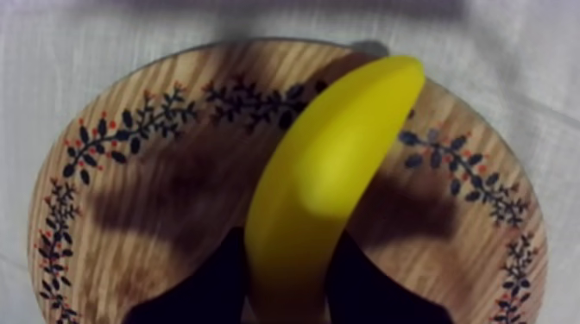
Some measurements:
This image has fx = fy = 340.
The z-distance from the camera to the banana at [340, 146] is 9.1 centimetres.
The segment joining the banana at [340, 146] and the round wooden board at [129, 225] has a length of 10.9 centimetres.
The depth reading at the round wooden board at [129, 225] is 14.1 centimetres.
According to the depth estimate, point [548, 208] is 14.4 centimetres from the camera.
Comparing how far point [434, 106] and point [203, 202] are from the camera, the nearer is point [434, 106].
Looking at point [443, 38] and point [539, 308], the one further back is point [539, 308].
